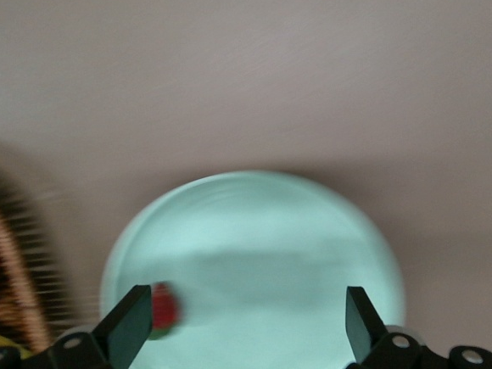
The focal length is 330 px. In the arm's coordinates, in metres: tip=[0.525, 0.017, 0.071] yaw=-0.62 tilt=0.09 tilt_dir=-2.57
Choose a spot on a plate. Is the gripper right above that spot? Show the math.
Plate: at (276, 226)
Where the gripper would land: (260, 237)
Gap right in the picture ≈ 0.012 m
Gap up in the picture ≈ 0.010 m
Picture right, in the arm's axes = (cos(yaw), sin(yaw)) = (cos(-0.62), sin(-0.62)) = (0.814, -0.581)
Picture up, in the arm's axes = (-sin(yaw), cos(yaw)) = (0.581, 0.814)
Move = gap right · picture right + gap up · picture up = 0.012 · (0.814, -0.581) + 0.010 · (0.581, 0.814) = (0.016, 0.001) m
Goal = tip + move = (0.525, 0.017) + (0.016, 0.001) = (0.541, 0.018) m
Length of the move = √(0.016² + 0.001²) = 0.016 m
Lined up (within 0.02 m)? 0.016 < 0.02, so yes
